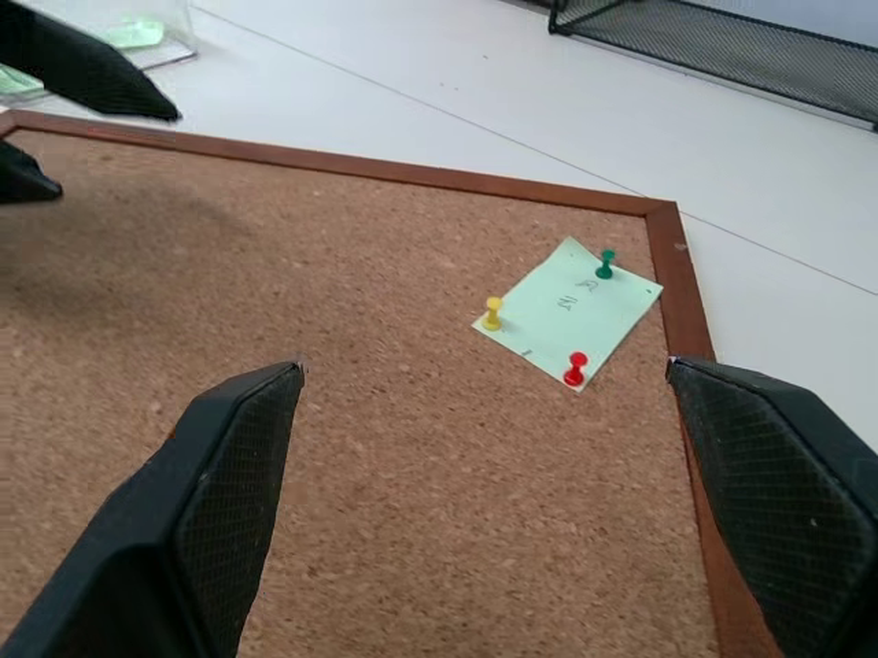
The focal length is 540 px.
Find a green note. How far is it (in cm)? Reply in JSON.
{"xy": [565, 314], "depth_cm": 22.5}
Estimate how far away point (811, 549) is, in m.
0.064
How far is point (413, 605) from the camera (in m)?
0.143
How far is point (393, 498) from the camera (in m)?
0.164
